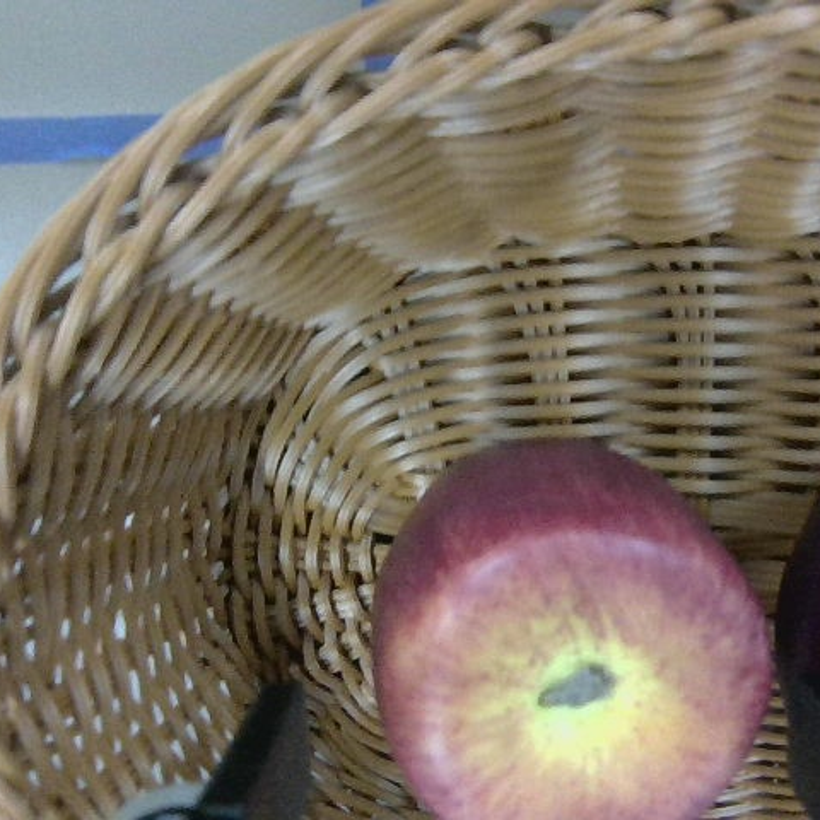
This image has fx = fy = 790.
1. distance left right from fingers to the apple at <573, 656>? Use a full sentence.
In the left-right direction, the apple at <573, 656> is displaced from the claw by 0.003 meters to the right.
